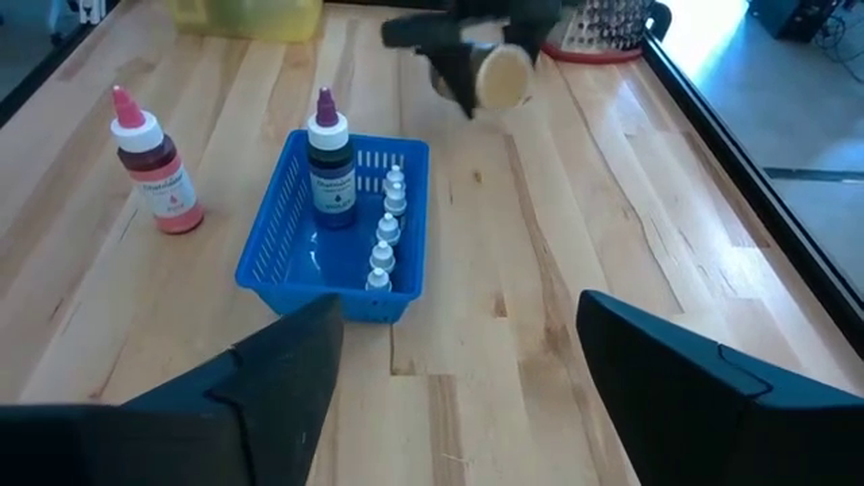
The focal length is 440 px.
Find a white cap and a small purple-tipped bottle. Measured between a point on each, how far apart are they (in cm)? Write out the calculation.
White cap: at (382, 261), depth ≈ 29.9 cm
Small purple-tipped bottle: at (331, 150), depth ≈ 30.4 cm
Difference across the image ≈ 8.4 cm
Depth difference = 30.4 − 29.9 = 0.5 cm
Distance = √(difference across the image² + depth difference²) = √(8.4² + 0.5²) = 8.4 cm
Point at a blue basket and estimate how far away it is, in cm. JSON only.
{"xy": [304, 261], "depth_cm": 34.3}
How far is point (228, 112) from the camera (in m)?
0.456
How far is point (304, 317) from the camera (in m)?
0.089
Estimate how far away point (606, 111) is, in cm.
52.3
